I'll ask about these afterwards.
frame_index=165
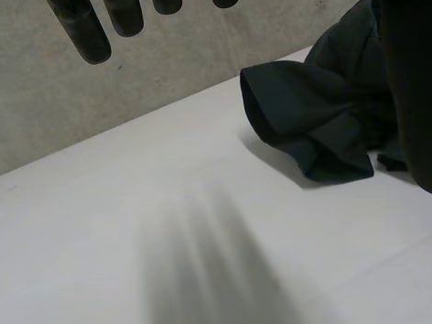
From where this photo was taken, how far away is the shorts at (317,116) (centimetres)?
The shorts at (317,116) has a depth from the camera of 33.0 cm.
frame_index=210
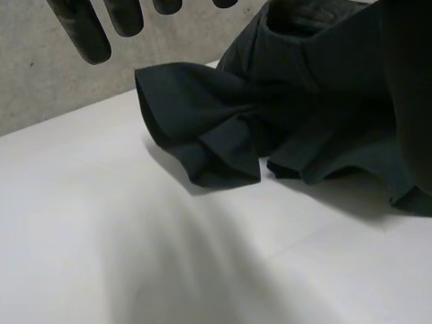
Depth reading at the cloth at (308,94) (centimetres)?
Looking through the camera, the cloth at (308,94) is about 30.7 cm away.
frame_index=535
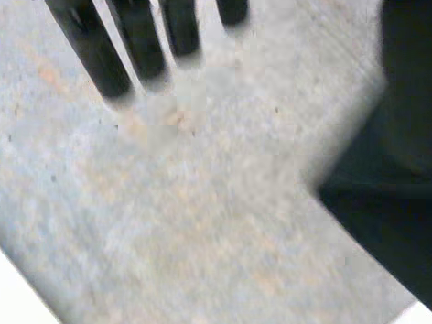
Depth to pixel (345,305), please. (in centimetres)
Pixel (345,305) is at a depth of 49.3 cm.
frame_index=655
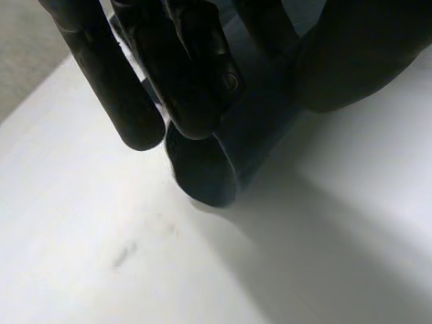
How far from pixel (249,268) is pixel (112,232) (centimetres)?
Measured point to point, pixel (112,232) and pixel (249,268) are 15.2 cm apart.
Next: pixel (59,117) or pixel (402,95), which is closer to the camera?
Comparing pixel (59,117) and pixel (402,95), the smaller distance from the camera belongs to pixel (402,95).
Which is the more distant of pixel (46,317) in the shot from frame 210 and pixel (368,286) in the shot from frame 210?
Measured from the camera, the farther of pixel (46,317) in the shot from frame 210 and pixel (368,286) in the shot from frame 210 is pixel (46,317) in the shot from frame 210.
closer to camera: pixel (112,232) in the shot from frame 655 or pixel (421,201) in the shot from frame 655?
Comparing how far pixel (112,232) in the shot from frame 655 and pixel (421,201) in the shot from frame 655 are from the camera, the nearer is pixel (421,201) in the shot from frame 655.
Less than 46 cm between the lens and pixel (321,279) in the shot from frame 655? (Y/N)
Y
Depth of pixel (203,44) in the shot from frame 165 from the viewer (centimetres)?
Pixel (203,44) in the shot from frame 165 appears at a camera distance of 68.8 cm.
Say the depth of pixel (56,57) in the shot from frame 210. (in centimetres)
In camera coordinates, pixel (56,57) in the shot from frame 210 has a depth of 63.8 cm.
